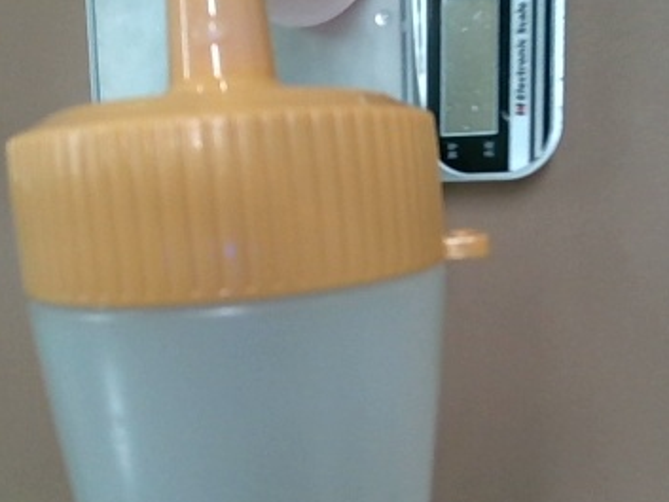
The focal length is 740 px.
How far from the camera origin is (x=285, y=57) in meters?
0.297

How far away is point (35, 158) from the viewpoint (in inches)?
3.61

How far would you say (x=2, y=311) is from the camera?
1.324 ft

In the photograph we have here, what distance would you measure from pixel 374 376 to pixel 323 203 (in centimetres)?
2.7

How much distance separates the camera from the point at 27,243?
3.80 inches

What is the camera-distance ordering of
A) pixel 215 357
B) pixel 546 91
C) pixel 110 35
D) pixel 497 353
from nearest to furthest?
pixel 215 357 → pixel 546 91 → pixel 497 353 → pixel 110 35

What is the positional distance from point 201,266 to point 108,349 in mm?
18

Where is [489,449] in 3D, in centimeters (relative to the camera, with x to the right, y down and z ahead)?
(6.6, 8.5, 30.4)

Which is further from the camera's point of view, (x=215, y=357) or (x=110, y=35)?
(x=110, y=35)

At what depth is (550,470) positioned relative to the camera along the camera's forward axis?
0.966 ft

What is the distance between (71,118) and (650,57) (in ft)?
0.814

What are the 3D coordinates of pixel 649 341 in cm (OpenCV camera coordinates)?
(12.3, 3.6, 28.0)

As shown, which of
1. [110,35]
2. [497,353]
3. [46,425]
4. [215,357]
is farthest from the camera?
[46,425]

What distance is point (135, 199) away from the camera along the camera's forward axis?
0.087 metres

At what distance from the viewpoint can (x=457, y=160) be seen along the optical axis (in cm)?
28.8

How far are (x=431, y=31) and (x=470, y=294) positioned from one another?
106mm

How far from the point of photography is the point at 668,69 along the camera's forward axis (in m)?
0.277

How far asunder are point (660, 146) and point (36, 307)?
24.7 centimetres

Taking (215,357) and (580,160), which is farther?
(580,160)

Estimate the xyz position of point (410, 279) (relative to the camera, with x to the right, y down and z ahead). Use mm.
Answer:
(11, 4, 102)

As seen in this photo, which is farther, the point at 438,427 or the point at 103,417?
the point at 438,427

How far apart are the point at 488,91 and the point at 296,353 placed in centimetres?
21.0

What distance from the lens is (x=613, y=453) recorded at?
285mm
